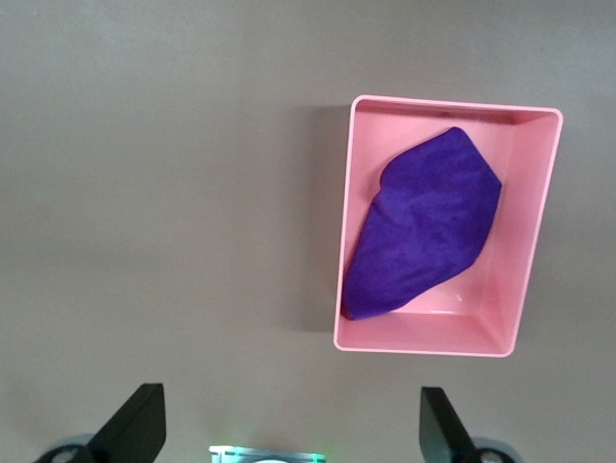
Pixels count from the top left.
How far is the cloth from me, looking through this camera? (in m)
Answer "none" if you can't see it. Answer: roughly 0.605 meters
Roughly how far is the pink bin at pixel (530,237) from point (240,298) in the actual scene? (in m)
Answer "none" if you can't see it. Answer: roughly 0.412 meters
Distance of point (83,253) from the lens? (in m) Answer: roughly 0.643 meters
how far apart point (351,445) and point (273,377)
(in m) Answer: roughly 0.188 meters
